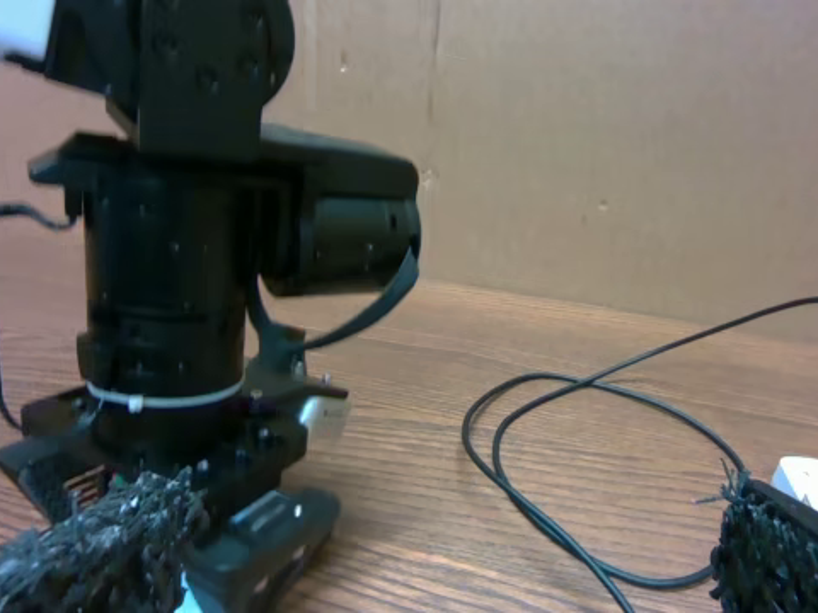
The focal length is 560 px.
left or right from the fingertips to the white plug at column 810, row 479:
Right
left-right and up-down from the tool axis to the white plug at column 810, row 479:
Right by 21.8 centimetres, then down by 17.3 centimetres
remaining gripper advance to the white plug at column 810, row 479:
19.9 centimetres
